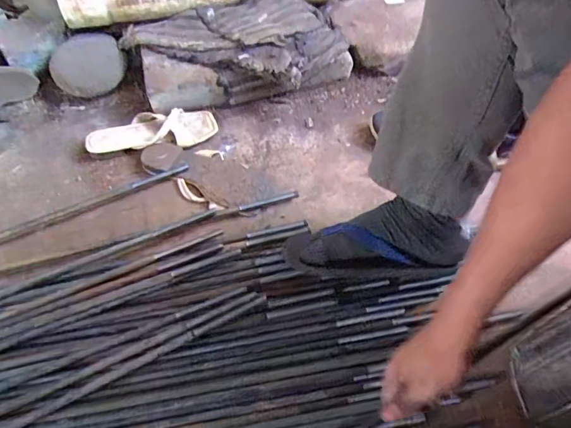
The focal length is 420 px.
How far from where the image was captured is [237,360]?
1.850 ft

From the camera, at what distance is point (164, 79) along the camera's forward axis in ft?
2.713

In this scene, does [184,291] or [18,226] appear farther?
[18,226]

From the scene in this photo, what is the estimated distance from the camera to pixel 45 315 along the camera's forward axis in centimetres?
58.1

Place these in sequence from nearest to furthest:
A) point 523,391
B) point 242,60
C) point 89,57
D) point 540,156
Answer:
point 540,156, point 523,391, point 242,60, point 89,57

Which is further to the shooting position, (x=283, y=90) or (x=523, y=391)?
(x=283, y=90)

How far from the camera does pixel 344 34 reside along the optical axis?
88.9cm

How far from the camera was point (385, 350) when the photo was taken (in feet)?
1.849

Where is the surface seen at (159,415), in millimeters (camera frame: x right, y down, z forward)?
(-159, 253, 525)

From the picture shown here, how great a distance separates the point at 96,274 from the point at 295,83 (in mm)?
498

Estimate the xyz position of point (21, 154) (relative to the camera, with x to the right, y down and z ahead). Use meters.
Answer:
(-0.526, -0.119, 0.830)

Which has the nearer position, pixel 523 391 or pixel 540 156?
pixel 540 156

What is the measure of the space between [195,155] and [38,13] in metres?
0.517

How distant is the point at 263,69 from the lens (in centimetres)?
81.4

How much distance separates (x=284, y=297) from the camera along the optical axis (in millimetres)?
611

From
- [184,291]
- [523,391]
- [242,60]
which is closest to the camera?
[523,391]

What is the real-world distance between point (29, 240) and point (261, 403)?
1.544 feet

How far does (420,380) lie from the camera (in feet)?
1.298

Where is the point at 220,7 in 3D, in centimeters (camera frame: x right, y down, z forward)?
(-14.2, -45.1, 91.2)

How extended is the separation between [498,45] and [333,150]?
0.431 metres

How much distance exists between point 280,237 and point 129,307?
247 mm

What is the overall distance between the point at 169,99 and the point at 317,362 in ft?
1.878

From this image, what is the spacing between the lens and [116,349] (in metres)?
0.555
